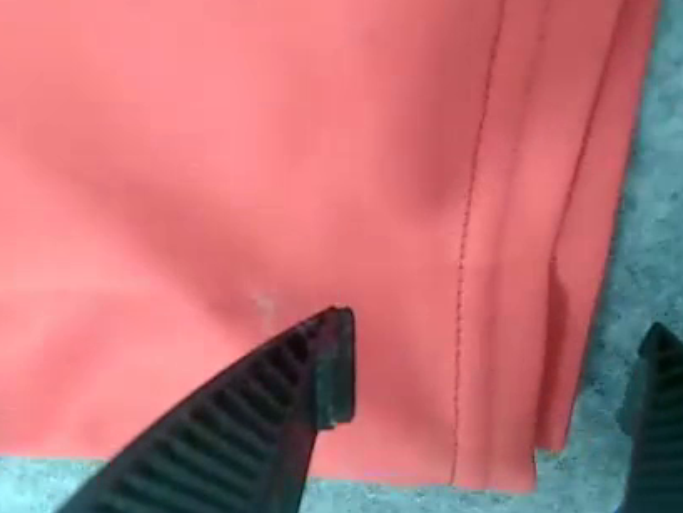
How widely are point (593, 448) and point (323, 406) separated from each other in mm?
88

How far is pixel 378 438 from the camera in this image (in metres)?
0.181

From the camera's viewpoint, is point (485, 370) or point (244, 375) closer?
point (244, 375)

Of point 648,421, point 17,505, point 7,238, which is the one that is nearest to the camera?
point 648,421

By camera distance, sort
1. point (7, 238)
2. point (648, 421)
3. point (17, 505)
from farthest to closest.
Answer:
point (17, 505), point (7, 238), point (648, 421)

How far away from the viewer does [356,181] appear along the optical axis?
5.57 inches

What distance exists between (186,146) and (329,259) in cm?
3.6

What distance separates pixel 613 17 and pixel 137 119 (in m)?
0.087

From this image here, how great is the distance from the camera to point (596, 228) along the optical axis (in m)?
0.141

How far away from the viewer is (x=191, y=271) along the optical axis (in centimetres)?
16.1

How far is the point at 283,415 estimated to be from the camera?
0.106m

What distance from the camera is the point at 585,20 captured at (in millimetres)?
118

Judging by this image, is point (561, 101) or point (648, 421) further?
point (561, 101)

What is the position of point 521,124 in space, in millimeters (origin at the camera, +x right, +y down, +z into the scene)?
(32, -23, 131)

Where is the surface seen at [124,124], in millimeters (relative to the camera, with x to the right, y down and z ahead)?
(-41, -25, 144)

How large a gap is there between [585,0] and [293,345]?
7.3 cm

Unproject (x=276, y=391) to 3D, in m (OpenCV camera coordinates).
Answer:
(-0.009, 0.020, 0.112)

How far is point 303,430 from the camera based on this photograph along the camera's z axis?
0.369ft

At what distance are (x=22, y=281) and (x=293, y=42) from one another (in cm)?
8.4

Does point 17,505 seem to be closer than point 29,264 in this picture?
No

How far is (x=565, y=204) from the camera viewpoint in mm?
138

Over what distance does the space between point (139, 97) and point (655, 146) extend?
0.309ft

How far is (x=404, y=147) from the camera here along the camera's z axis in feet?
0.444
